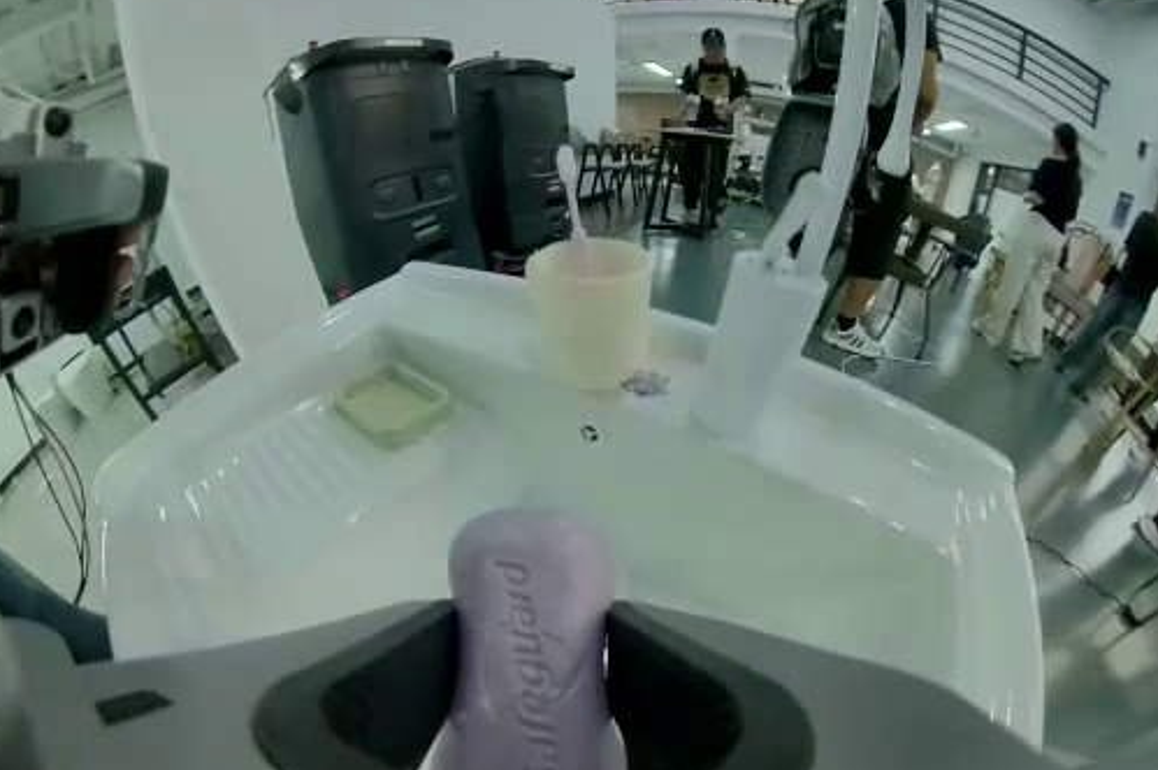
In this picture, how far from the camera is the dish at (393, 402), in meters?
The z-distance from the camera to the dish at (393, 402) is 0.340 m.
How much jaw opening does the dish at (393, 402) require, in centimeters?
The dish at (393, 402) is roughly 8.7 cm across.
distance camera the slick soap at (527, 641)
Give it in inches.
From the viewpoint of this photo, the slick soap at (527, 641) is 3.2 in away.
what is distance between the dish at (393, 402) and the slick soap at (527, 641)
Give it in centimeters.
distance from the dish at (393, 402) to the slick soap at (527, 641) is roughly 31.0 cm
